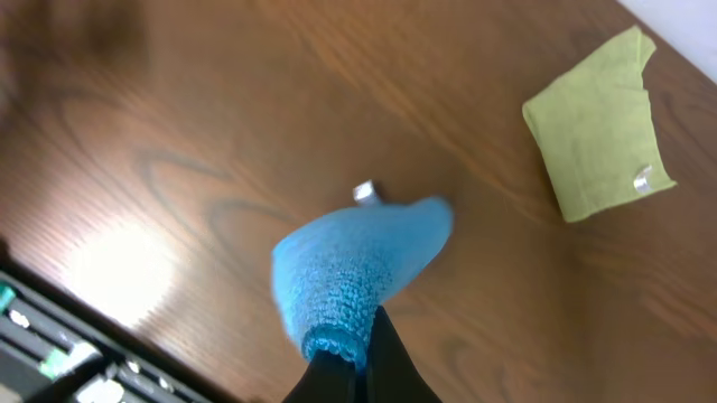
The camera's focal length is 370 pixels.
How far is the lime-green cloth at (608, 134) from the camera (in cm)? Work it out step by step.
Real size: about 20.2 cm
Edges: (582, 62), (633, 200)
Size in the image = sqrt((633 - 582)^2 + (200 - 62)^2) = 147 px
Depth = focal length * real size / size in the image = 370 * 20.2 / 147 = 50.8 cm
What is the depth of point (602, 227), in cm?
49.6
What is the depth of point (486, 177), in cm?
47.3
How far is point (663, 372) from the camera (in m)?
0.498
